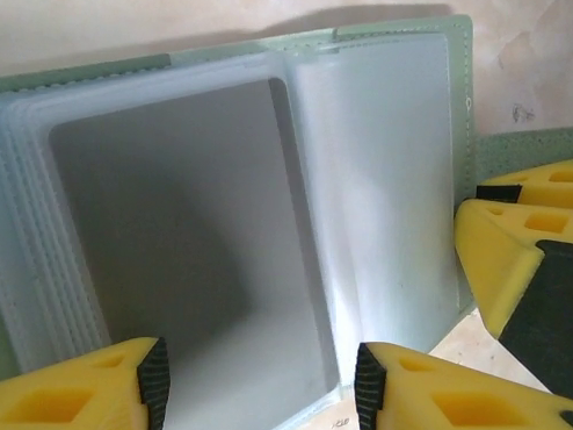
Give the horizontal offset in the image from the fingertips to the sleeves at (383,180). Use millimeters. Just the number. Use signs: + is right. 35
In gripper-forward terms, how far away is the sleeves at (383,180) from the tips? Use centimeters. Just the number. 5.1
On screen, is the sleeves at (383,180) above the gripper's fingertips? yes
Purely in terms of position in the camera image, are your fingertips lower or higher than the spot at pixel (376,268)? lower
